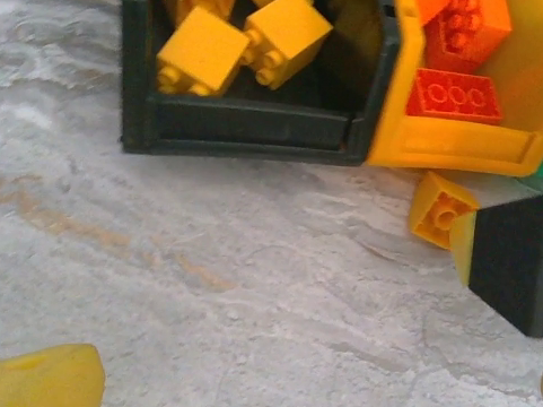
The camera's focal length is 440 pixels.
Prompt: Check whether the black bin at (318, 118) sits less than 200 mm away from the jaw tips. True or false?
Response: true

